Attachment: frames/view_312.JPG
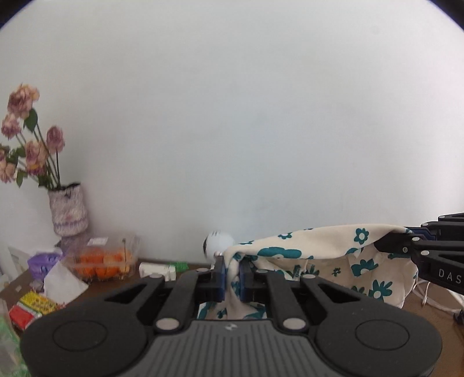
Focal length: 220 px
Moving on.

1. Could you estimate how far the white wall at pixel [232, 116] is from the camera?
50.1 centimetres
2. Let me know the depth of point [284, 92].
47.0 centimetres
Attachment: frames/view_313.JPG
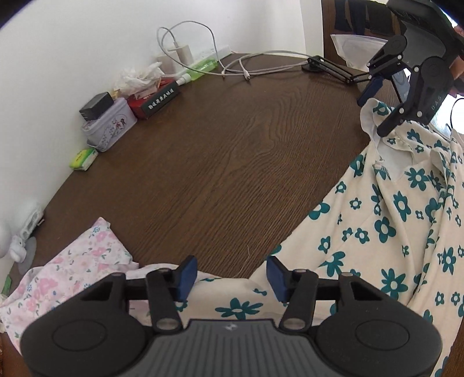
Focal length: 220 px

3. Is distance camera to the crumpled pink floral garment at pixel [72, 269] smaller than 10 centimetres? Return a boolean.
false
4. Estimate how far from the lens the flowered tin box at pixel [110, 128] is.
35.4 centimetres
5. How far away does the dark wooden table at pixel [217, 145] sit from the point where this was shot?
28.4 centimetres
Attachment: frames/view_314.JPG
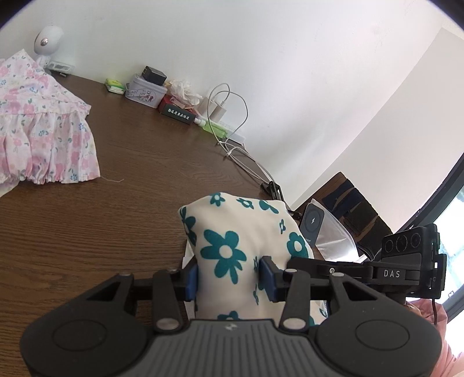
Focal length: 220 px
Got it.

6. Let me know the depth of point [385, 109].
99.3 centimetres
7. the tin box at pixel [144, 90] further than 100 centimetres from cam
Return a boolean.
false
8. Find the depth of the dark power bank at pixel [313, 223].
43.0 centimetres
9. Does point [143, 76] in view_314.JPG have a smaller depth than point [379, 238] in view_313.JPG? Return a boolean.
false
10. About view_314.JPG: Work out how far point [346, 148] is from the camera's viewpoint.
118.9 centimetres
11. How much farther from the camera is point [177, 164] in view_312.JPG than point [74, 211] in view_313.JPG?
25.2 centimetres
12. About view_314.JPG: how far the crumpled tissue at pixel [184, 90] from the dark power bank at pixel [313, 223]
48.5 centimetres
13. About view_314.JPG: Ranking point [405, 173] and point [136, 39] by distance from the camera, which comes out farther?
point [405, 173]
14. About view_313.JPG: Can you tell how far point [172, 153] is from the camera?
30.0 centimetres
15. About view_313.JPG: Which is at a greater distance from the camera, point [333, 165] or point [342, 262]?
point [333, 165]
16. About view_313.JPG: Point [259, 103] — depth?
32.2 centimetres
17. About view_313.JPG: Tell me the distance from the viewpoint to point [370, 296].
7.0 centimetres
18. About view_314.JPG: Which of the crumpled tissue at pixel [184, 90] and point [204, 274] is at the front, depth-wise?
point [204, 274]
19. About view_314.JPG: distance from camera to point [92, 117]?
31.9 centimetres
